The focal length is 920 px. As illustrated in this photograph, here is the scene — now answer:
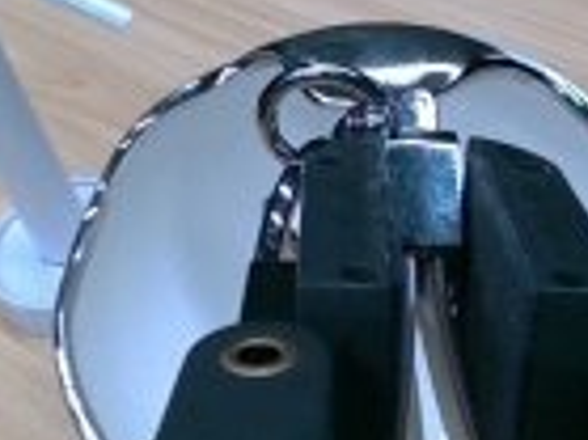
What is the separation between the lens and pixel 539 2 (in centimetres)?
37.4

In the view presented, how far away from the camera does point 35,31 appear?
42.5 centimetres

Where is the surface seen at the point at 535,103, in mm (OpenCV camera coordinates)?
(52, -25, 196)

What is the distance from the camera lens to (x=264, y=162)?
0.24 meters

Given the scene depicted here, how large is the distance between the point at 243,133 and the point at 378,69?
0.158ft

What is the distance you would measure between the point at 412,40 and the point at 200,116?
5.5 centimetres

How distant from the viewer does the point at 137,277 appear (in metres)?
0.23

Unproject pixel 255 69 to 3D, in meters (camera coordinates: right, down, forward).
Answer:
(-0.008, -0.035, 0.211)

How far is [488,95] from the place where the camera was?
0.20 metres

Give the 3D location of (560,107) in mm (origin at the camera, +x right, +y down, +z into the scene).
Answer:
(57, -24, 192)

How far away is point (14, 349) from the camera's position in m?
0.31

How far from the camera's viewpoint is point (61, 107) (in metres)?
0.39

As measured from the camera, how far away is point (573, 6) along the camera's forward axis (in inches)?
14.50

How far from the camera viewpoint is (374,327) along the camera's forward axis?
0.248 ft

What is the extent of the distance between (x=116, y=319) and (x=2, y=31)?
0.834 feet

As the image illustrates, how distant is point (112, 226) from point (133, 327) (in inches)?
1.01
